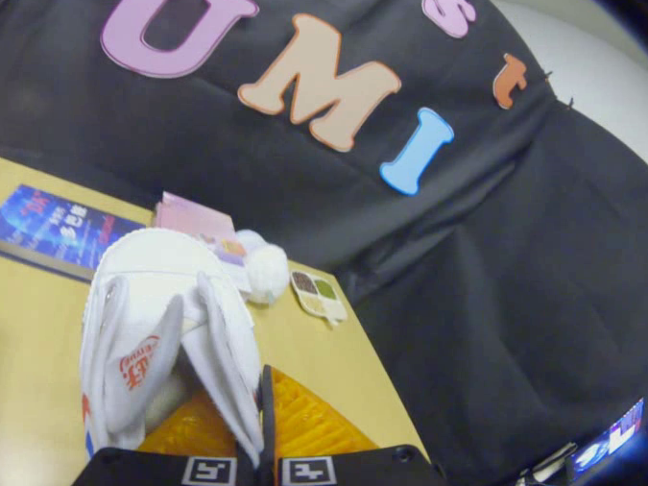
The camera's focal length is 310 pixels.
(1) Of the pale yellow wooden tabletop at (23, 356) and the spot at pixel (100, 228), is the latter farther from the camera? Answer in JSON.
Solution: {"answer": true}
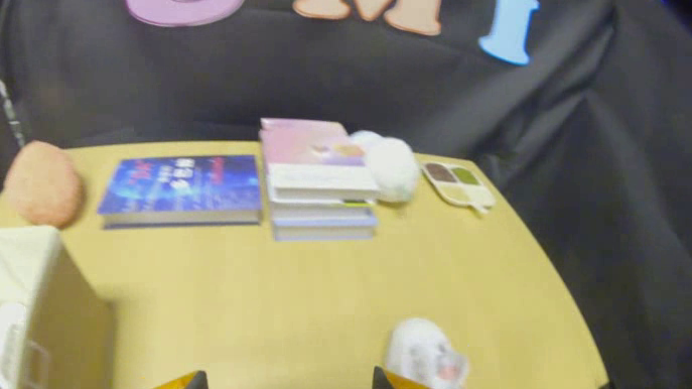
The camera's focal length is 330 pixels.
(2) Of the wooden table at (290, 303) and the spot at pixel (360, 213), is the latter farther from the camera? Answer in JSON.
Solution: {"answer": true}
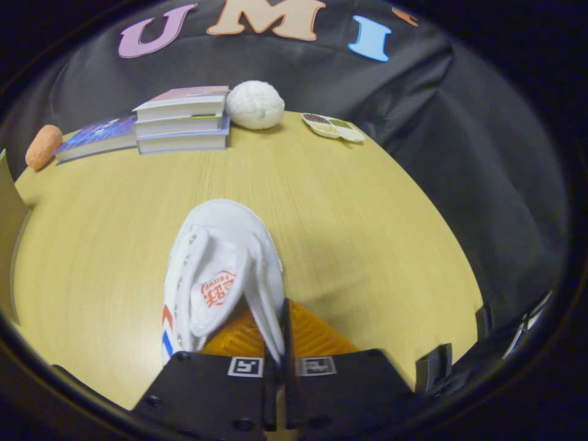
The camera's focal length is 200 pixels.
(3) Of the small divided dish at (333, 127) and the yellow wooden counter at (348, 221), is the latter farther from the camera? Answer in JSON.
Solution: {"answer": false}
